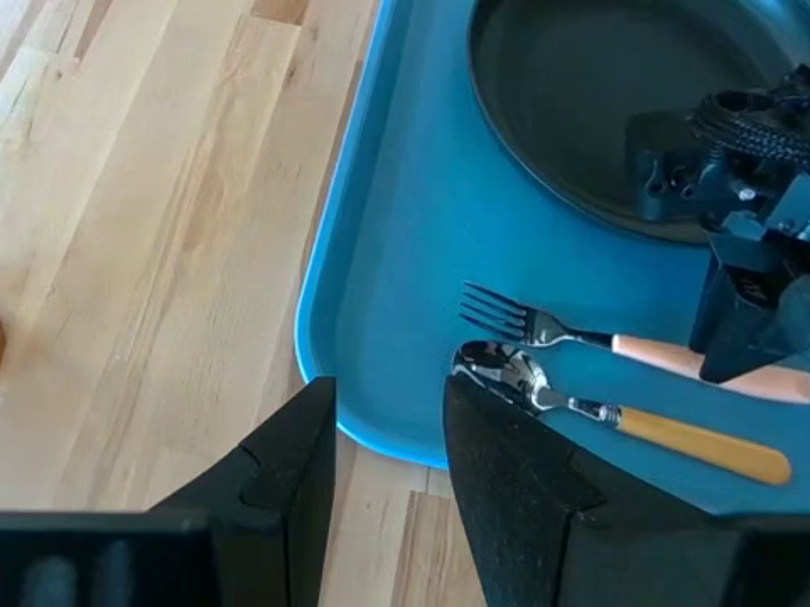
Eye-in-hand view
Dragging the spoon at (613, 413) to the left in the image: toward the centre or away from the centre?
Toward the centre
If a hook dragged the fork at (559, 334) horizontally until it lined up with the picture's centre, would it move left or right?
Left
After turning this image 90 degrees to the right, is the fork at (559, 334) in the top or bottom half?
Bottom
